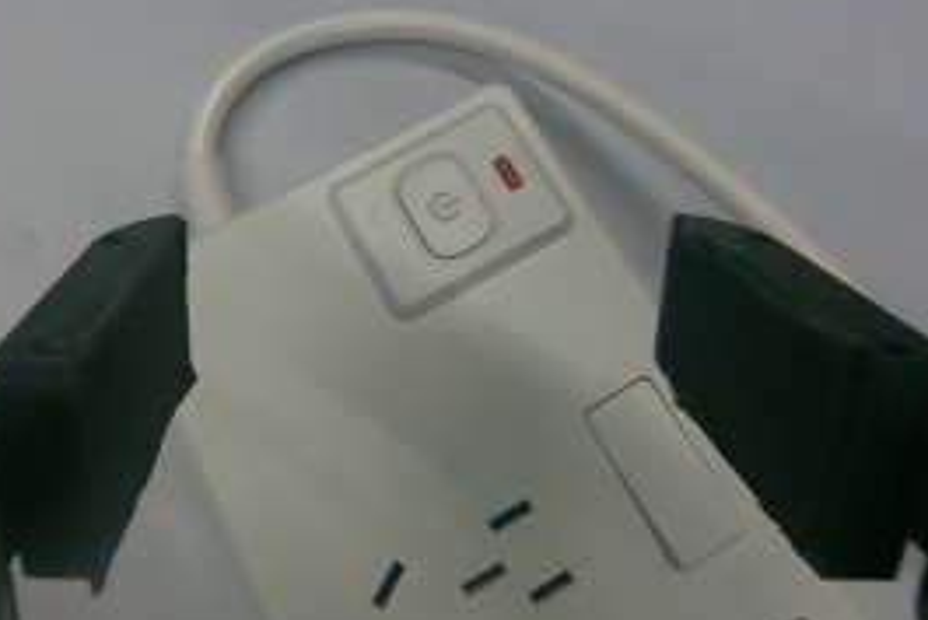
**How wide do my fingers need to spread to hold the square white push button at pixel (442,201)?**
1.3 cm

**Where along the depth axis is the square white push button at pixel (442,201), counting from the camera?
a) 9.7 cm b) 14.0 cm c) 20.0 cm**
b

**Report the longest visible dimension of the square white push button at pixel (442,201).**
1.8 cm

